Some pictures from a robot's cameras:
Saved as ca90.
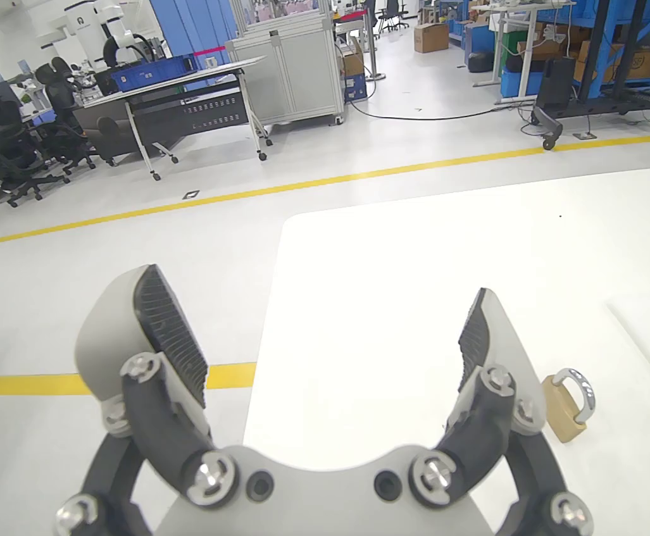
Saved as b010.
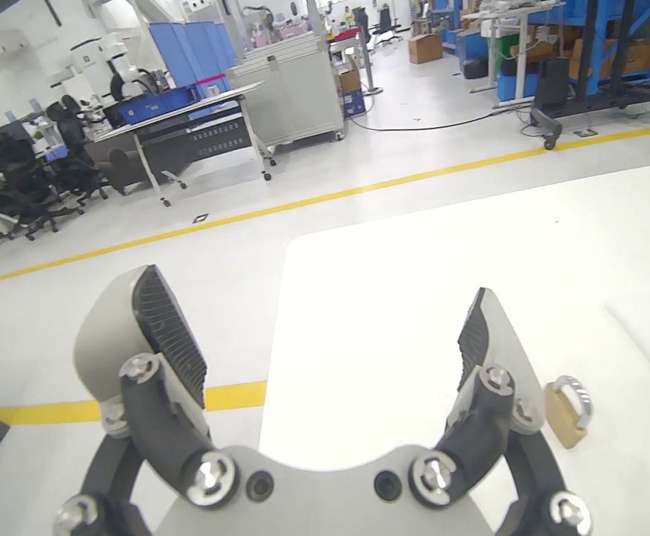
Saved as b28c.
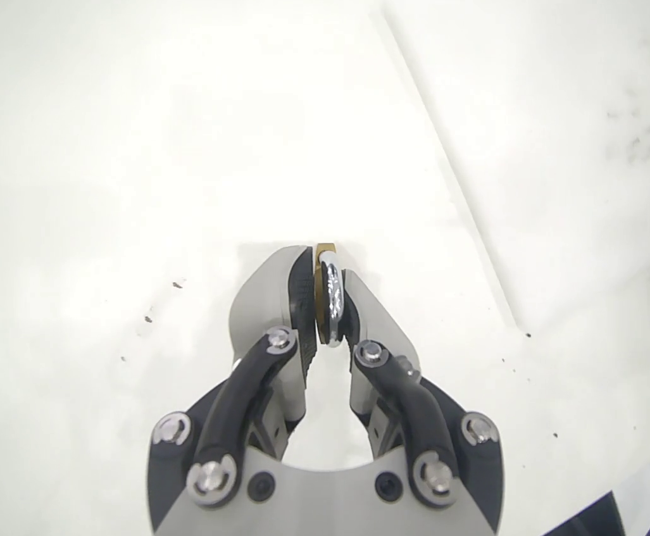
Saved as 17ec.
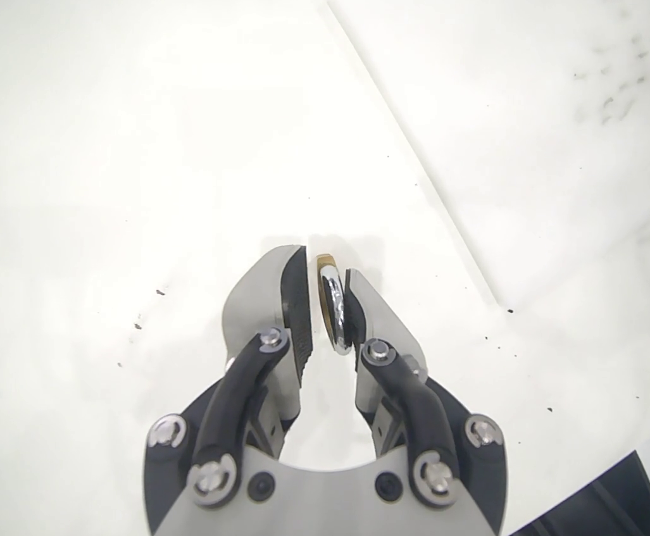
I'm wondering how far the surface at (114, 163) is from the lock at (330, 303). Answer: 14 centimetres
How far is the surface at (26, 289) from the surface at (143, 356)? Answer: 8 centimetres
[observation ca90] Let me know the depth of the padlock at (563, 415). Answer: 22 centimetres
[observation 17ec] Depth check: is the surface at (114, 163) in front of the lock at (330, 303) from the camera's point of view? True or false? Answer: false
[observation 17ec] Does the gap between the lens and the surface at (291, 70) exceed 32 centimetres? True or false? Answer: false
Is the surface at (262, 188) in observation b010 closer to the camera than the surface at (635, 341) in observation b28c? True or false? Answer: false
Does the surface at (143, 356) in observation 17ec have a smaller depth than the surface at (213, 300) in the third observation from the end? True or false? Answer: true
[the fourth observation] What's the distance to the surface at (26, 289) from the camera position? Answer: 16 centimetres
